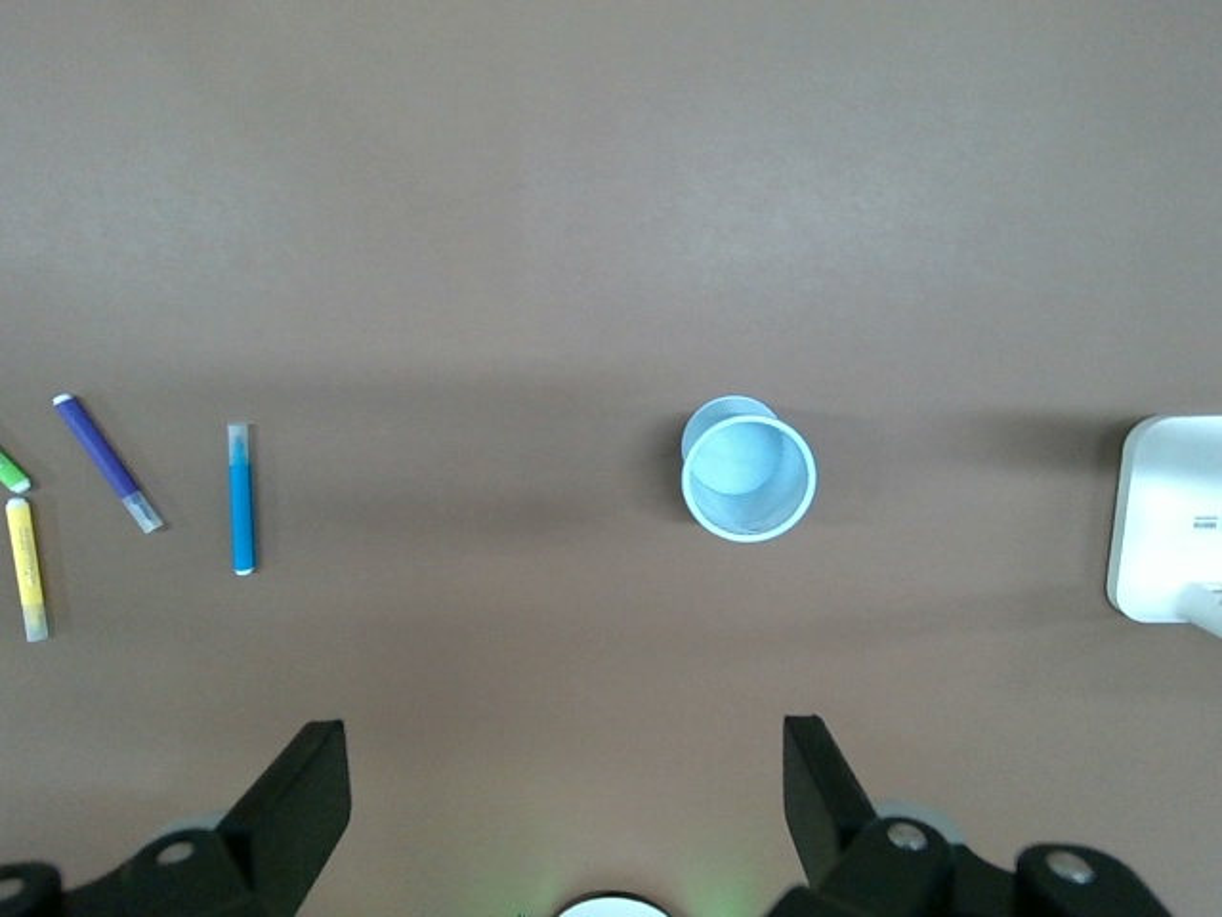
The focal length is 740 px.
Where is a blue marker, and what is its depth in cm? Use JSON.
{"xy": [69, 409], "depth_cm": 60.5}
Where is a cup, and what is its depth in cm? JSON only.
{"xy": [749, 467], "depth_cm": 58.3}
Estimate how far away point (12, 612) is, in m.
0.665
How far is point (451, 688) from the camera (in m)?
0.657
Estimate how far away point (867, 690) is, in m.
0.634
